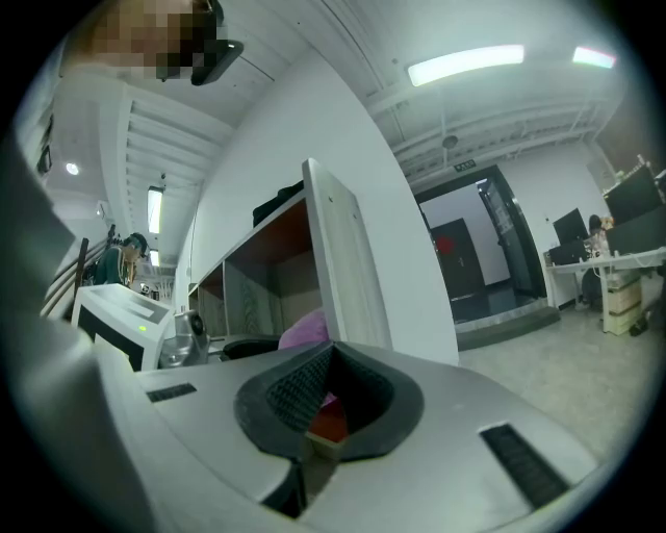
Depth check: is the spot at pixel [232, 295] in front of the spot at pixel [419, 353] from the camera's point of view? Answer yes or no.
No.
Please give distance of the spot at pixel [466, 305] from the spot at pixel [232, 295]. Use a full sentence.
distance from the spot at pixel [466, 305] to the spot at pixel [232, 295] is roughly 345.2 centimetres
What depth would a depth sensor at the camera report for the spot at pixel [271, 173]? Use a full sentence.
From the viewpoint of this photo, the spot at pixel [271, 173] is 48.7 centimetres away.
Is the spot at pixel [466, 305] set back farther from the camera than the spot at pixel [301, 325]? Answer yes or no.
Yes.
